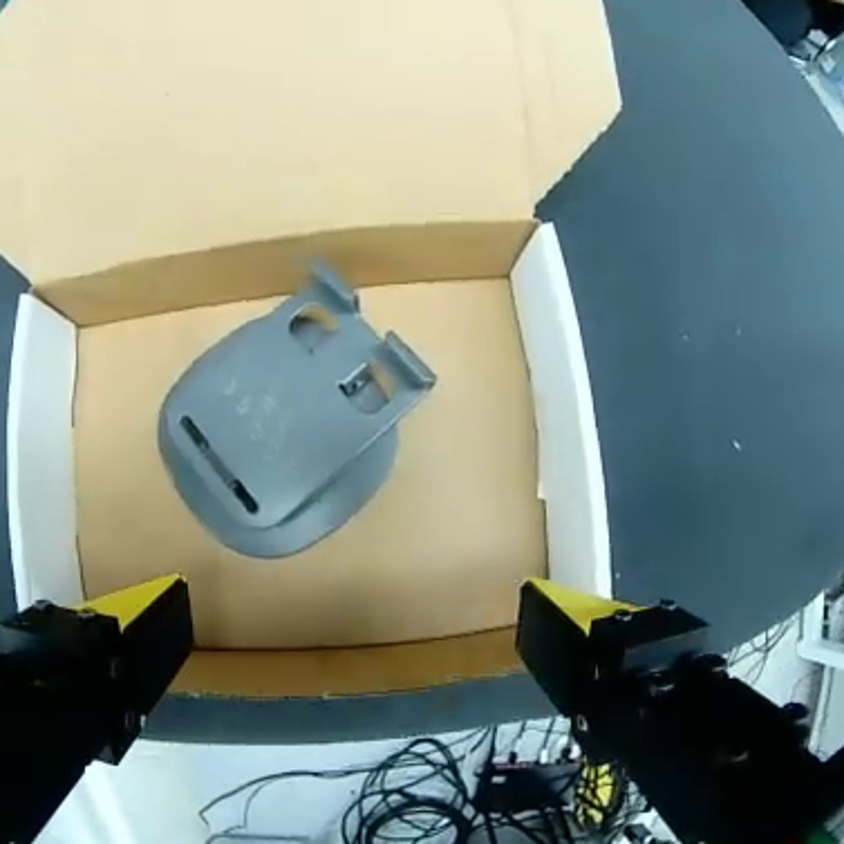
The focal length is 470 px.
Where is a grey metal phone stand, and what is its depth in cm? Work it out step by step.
Location: (280, 422)
Opposite edges: (195, 514), (377, 338)
Size in pixels = √((377 − 195)² + (514 − 338)²) = 253 px
Real size ≈ 9.0 cm
Distance from the camera = focal length × real size ÷ size in pixels = 470 × 9.0 ÷ 253 = 16.7 cm
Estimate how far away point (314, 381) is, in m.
0.154
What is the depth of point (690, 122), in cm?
19.6
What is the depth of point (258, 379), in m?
0.154
